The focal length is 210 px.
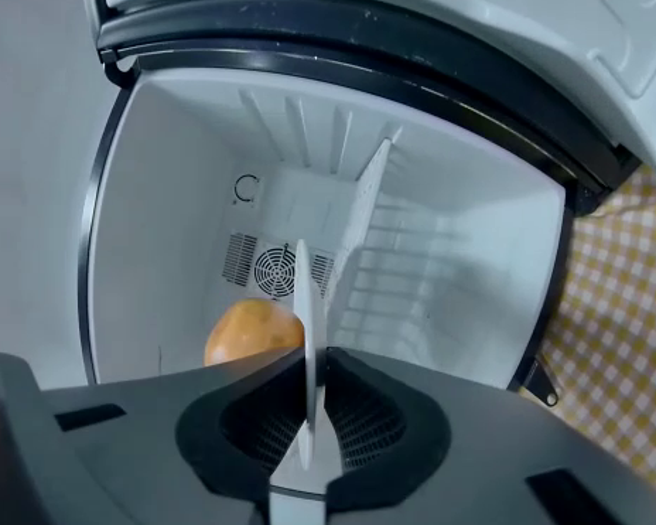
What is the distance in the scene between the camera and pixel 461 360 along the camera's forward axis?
0.23 meters

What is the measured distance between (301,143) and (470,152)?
172 mm

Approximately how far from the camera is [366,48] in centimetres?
8.2

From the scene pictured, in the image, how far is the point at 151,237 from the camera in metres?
0.20

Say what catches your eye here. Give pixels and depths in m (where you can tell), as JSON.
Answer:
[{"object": "bun", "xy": [253, 330], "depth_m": 0.113}, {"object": "checkered cloth", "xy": [627, 357]}, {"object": "plate", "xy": [306, 313]}]

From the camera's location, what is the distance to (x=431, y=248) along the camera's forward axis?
35.1cm

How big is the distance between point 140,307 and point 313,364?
9.80 inches

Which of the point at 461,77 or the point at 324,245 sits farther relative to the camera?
the point at 324,245

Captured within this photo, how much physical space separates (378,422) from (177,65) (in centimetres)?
26.4

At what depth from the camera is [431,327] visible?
317mm

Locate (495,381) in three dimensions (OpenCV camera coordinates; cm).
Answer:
(17.2, 12.4, 17.6)

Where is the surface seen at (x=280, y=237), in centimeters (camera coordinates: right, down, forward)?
(-7.8, -4.2, 34.5)

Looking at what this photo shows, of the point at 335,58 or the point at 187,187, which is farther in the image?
the point at 187,187

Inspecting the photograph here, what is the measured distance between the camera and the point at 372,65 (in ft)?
0.31

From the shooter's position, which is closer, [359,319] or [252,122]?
[252,122]

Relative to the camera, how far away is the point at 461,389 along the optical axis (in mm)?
67

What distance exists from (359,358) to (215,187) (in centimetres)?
31.5

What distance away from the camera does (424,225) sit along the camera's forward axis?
13.71 inches
